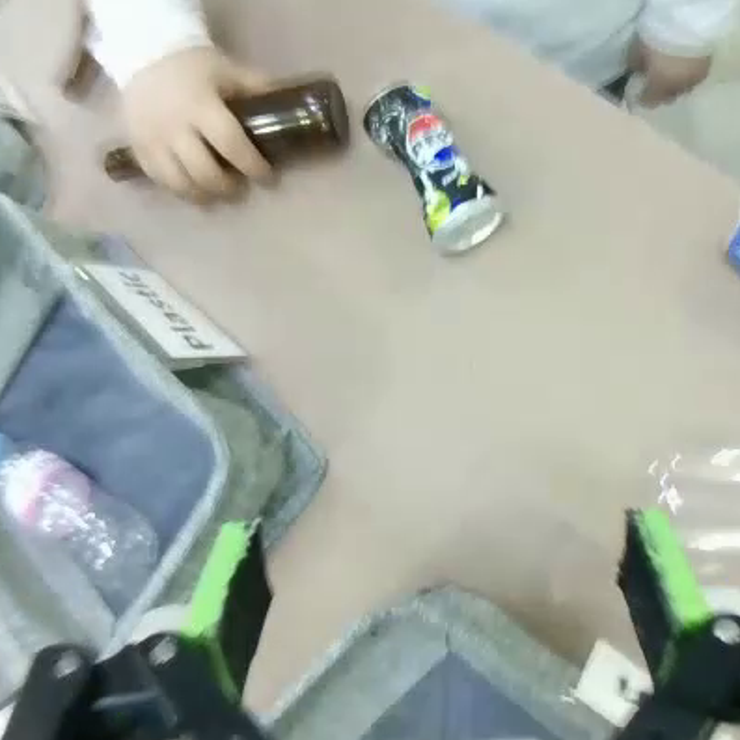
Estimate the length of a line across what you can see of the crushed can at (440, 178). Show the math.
Physical size ≈ 12.0 cm
Opposite edges: (386, 89), (480, 244)
Size in the image = √((480 − 386)² + (244 − 89)²) = 181 px
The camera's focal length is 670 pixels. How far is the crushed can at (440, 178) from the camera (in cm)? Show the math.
Distance from the camera = focal length × physical size ÷ size in the image = 670 × 12.0 ÷ 181 = 44.4 cm
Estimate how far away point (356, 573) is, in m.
0.394
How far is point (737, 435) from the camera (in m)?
0.373
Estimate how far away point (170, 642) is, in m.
0.101
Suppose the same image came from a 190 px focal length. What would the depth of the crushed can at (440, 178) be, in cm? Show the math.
Distance from the camera = focal length × physical size ÷ size in the image = 190 × 12.0 ÷ 181 = 12.6 cm
